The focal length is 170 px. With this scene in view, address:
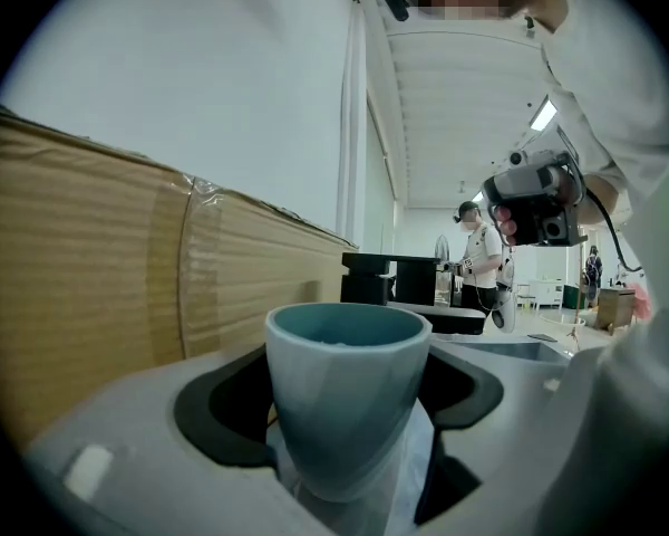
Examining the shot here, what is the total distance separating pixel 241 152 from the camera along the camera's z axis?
134mm

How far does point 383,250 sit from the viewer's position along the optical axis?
7.607 feet

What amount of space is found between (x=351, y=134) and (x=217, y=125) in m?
0.377

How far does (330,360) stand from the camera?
63 millimetres

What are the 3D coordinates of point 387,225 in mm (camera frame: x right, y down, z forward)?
(894, -728, 2711)

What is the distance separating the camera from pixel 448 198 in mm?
3656

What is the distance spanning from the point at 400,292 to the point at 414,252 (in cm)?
282.3

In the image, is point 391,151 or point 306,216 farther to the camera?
point 391,151

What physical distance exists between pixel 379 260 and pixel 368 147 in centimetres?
162.0

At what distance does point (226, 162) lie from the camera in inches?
4.81

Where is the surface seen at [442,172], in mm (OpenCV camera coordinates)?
(2093, -1864, 2660)

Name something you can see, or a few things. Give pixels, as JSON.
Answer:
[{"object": "cup", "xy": [341, 399]}]

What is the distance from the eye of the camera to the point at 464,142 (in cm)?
174.1

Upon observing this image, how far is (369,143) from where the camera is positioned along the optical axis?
1.395 m

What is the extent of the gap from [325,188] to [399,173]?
3148mm

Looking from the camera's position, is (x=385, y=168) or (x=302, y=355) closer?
(x=302, y=355)

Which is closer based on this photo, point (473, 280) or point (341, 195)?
point (341, 195)

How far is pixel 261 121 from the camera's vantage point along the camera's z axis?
145 millimetres
